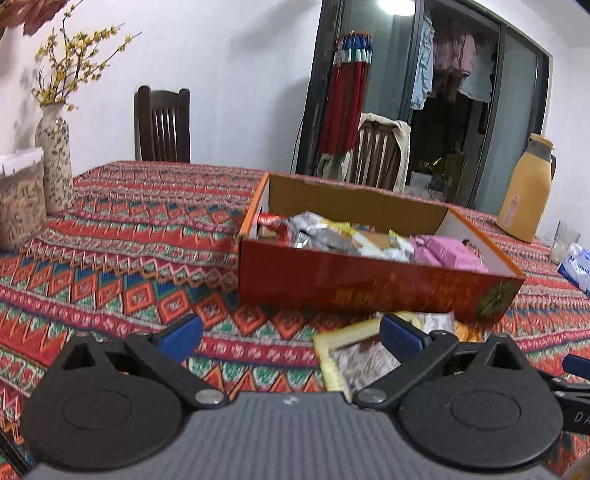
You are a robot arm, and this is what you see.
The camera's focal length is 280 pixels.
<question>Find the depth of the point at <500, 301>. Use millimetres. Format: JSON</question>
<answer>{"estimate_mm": 259}</answer>
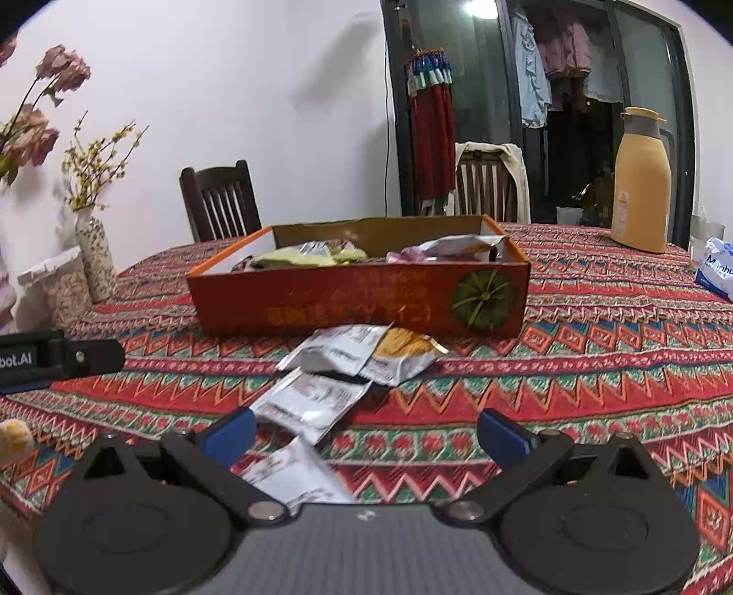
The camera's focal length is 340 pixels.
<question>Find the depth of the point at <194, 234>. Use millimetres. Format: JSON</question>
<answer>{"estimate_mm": 980}</answer>
